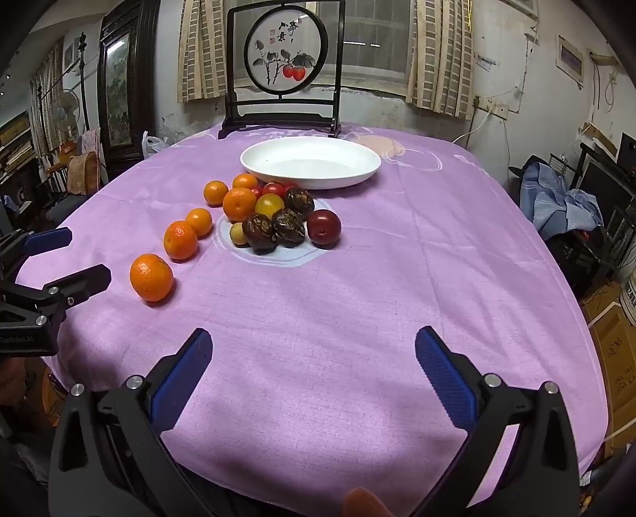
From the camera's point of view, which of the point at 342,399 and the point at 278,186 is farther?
the point at 278,186

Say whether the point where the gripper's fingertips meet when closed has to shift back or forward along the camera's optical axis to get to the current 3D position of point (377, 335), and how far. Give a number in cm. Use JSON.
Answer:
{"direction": "forward", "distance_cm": 5.5}

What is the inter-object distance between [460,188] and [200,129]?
5.091 feet

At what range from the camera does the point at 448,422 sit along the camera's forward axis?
0.403ft

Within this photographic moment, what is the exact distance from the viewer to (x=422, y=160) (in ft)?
1.649

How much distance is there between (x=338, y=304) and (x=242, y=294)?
0.283 feet

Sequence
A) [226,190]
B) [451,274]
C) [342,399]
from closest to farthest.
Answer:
1. [342,399]
2. [451,274]
3. [226,190]

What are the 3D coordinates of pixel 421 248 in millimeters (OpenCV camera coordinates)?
(125, -13, 270)

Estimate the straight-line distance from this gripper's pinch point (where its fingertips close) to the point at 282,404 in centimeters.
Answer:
6.1

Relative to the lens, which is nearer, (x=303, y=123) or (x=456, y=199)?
(x=456, y=199)

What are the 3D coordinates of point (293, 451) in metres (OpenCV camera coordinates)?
(-0.013, 0.114, 0.113)

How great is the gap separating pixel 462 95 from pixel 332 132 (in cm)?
76.4

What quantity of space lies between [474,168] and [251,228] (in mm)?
608

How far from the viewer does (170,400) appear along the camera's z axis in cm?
6.3

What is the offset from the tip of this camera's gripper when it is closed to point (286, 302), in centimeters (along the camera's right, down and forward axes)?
(-2.6, 0.1, 7.9)

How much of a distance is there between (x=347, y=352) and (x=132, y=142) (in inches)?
73.69

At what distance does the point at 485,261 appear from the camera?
0.832ft

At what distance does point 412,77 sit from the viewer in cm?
82.9

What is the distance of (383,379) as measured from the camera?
6.01 inches

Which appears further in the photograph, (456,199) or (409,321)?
(456,199)

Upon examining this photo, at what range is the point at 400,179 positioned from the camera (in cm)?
42.0

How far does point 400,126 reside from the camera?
1100 mm

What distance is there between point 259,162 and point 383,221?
0.276m

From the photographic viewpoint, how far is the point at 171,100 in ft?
3.930

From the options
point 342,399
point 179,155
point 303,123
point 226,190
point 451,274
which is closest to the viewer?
point 342,399

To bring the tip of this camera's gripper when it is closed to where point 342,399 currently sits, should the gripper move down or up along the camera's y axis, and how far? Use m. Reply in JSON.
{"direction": "down", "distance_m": 0.055}

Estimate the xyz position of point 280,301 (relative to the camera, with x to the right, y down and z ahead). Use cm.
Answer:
(-3.0, 3.6, 20.9)
